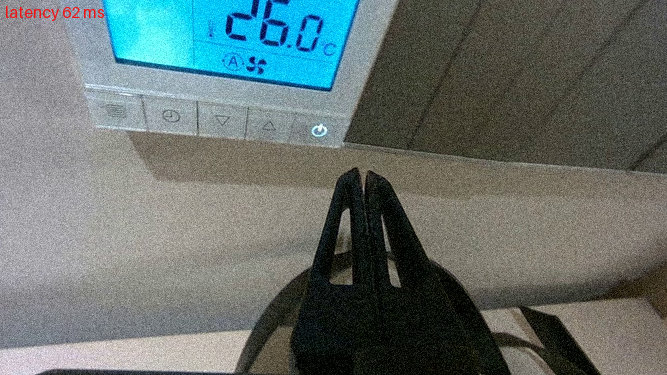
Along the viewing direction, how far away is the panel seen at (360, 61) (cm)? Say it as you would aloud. Eleven centimetres.
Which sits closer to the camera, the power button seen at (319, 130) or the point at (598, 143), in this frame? The power button seen at (319, 130).
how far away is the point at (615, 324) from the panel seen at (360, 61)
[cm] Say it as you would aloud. Forty centimetres.
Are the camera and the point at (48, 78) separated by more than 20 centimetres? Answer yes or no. No.
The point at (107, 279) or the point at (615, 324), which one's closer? The point at (107, 279).
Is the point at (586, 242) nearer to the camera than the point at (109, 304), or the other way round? The point at (109, 304).
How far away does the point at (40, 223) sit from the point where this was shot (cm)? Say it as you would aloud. Seventeen centimetres.
